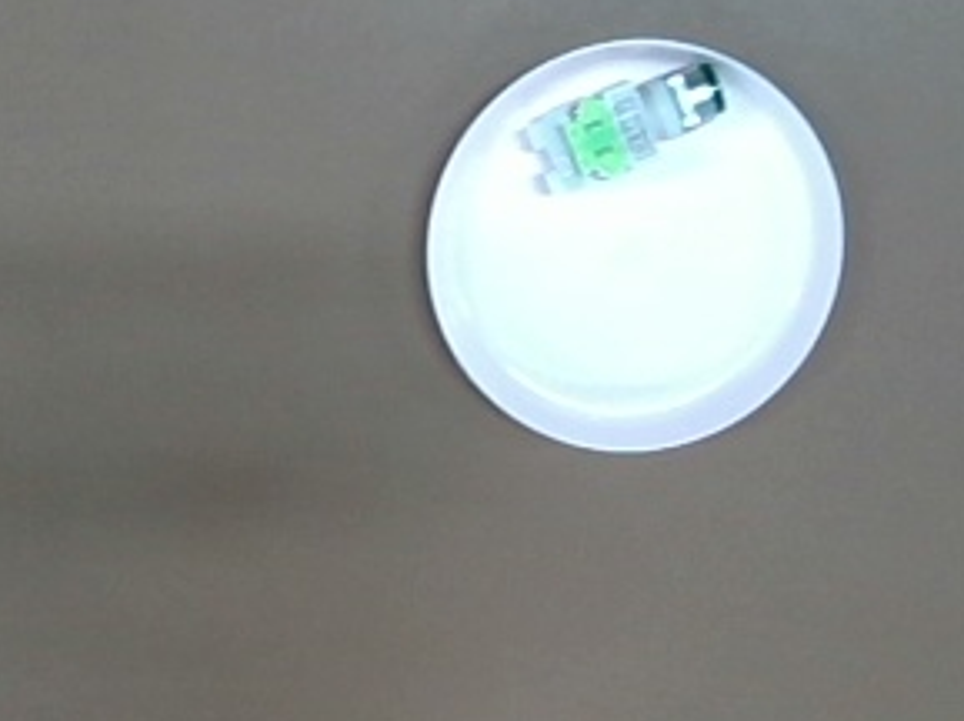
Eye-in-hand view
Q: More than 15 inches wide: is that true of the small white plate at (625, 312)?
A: no
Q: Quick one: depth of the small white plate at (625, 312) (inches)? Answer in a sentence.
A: The estimated depth of the small white plate at (625, 312) from the camera is 23.4 inches.
